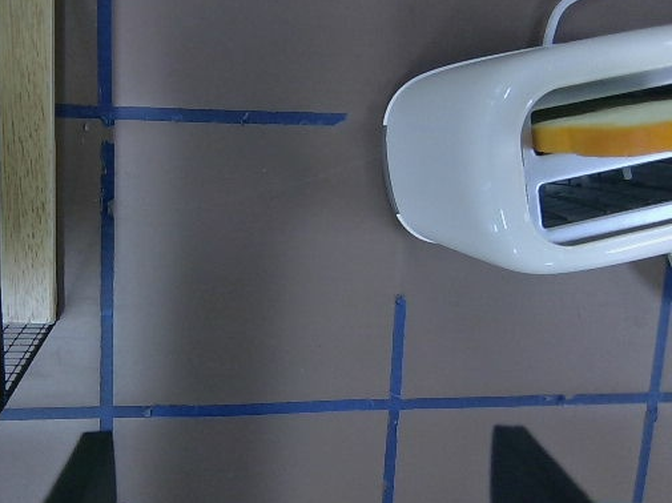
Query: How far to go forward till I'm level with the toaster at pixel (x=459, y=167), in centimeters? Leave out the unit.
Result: 21.4
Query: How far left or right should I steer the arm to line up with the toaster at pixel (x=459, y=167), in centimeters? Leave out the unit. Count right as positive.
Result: +11.0
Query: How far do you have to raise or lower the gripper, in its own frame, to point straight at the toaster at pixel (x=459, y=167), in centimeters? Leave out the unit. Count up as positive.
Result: +6.6
